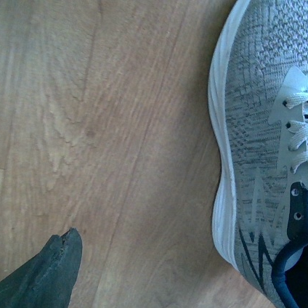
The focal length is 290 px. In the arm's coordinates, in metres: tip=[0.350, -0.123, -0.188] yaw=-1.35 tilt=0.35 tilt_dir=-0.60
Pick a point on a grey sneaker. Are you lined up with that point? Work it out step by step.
Grey sneaker: at (266, 146)
Going straight down, the gripper lands at: (130, 150)
Offset right in the image: about 0.080 m
Offset up in the image: about 0.016 m
Image right, in the arm's axes = (cos(yaw), sin(yaw)) = (cos(-1.35), sin(-1.35)) = (0.219, -0.976)
Image up, in the arm's axes = (-sin(yaw), cos(yaw)) = (0.976, 0.219)
Move = offset right * image right + offset up * image up = 0.080 * (0.219, -0.976) + 0.016 * (0.976, 0.219) = (0.033, -0.075) m
New position = tip + move = (0.350, -0.123) + (0.033, -0.075) = (0.383, -0.198) m
Distance to move = sqrt(0.033^2 + (-0.075)^2) = 0.082 m
Lined up (within 0.02 m)? 0.082 >= 0.02, so no
